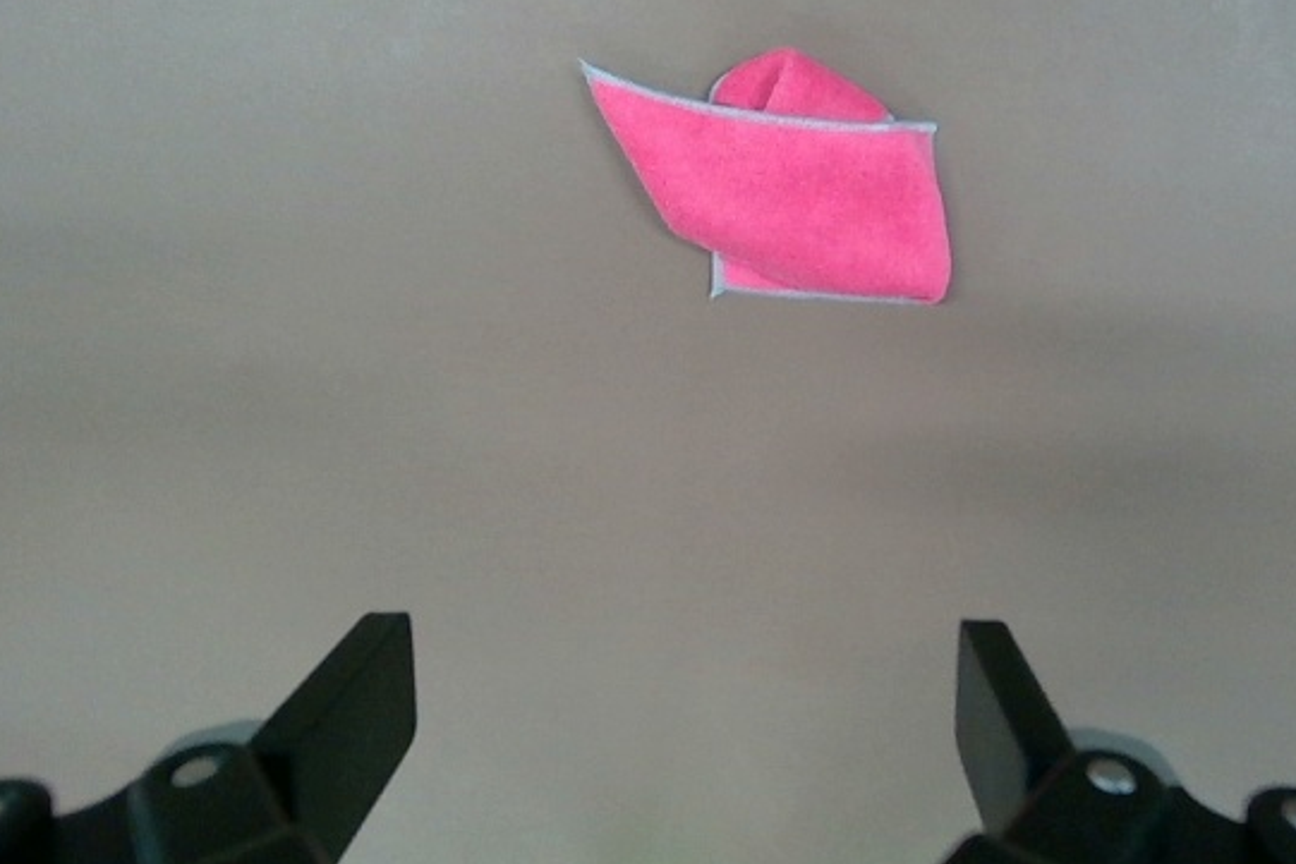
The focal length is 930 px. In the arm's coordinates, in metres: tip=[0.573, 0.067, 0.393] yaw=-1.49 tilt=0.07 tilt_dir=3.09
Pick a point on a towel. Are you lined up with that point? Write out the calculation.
Towel: at (784, 190)
Spot straight below the gripper: (737, 276)
Offset right in the picture ≈ 0.027 m
Offset up in the picture ≈ 0.052 m
Picture right, in the arm's axes = (cos(yaw), sin(yaw)) = (cos(-1.49), sin(-1.49)) = (0.081, -0.997)
Picture up, in the arm's axes = (-sin(yaw), cos(yaw)) = (0.997, 0.081)
Move = offset right · picture right + offset up · picture up = 0.027 · (0.081, -0.997) + 0.052 · (0.997, 0.081) = (0.054, -0.023) m
Target = tip + move = (0.573, 0.067) + (0.054, -0.023) = (0.627, 0.044) m
Distance to move = √(0.054² + (-0.023)²) = 0.059 m
Lined up (within 0.02 m)? 0.059 ≥ 0.02, so no
